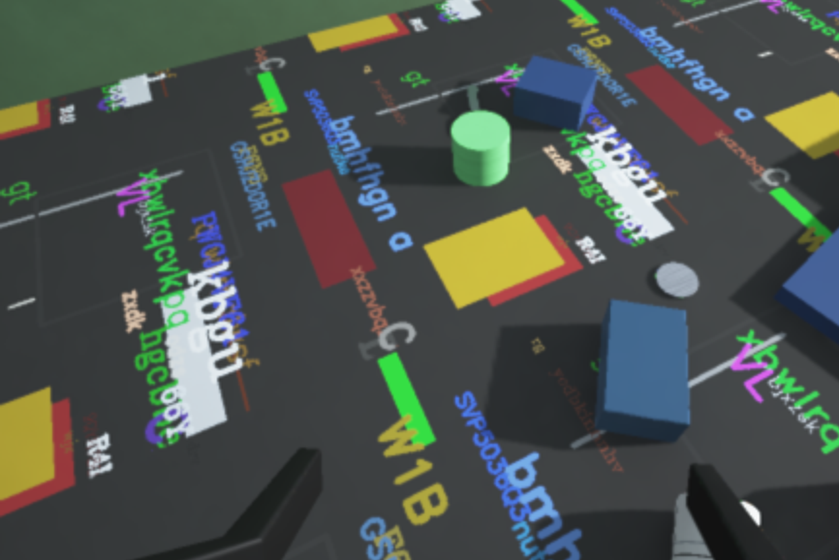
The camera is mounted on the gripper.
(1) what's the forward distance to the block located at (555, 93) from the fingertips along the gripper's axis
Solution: 215 millimeters in the pointing direction.
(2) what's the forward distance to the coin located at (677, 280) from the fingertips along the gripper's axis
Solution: 147 millimeters in the pointing direction.
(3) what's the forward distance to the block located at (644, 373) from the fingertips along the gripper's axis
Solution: 93 millimeters in the pointing direction.
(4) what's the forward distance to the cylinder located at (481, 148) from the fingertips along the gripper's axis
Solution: 173 millimeters in the pointing direction.
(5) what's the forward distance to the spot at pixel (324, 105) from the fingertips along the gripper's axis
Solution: 232 millimeters in the pointing direction.
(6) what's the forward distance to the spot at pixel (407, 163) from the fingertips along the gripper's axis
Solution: 199 millimeters in the pointing direction.
